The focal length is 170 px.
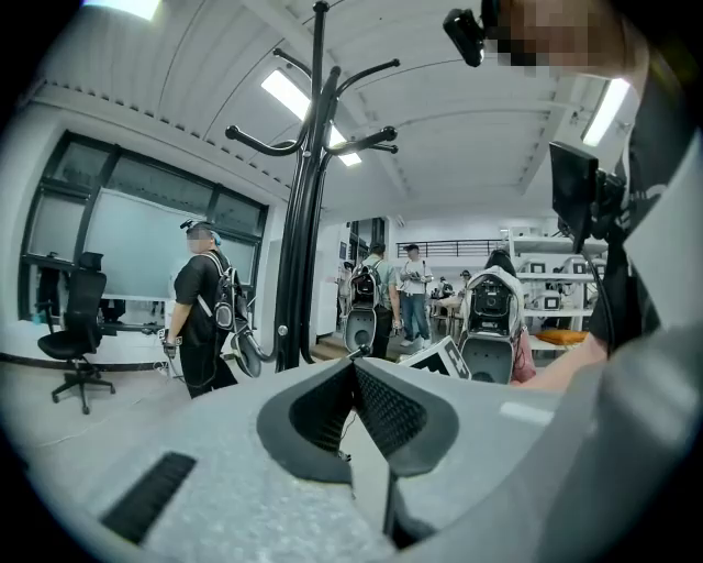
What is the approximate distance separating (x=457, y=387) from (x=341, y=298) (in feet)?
10.887

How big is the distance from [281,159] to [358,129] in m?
1.142

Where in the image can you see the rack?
(305,219)

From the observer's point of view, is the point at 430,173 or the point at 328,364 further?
the point at 430,173

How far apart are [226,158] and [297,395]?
2.841 meters

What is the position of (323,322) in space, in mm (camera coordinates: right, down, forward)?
(-472, 782, 3046)

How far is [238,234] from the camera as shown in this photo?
2334 mm

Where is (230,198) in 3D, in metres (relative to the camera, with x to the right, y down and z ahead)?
(-1.858, -1.294, 2.141)

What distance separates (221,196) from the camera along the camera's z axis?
6.635ft

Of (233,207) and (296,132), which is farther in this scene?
(233,207)

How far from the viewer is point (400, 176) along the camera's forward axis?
2177mm

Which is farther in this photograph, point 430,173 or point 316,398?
point 430,173

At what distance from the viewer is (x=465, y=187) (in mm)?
2111

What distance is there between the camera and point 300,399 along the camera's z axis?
63 millimetres

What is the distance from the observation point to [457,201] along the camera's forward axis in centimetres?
230.9

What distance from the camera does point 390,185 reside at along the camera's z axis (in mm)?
2358

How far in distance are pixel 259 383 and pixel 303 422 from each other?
31 mm

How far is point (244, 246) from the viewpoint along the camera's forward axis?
2.440 metres
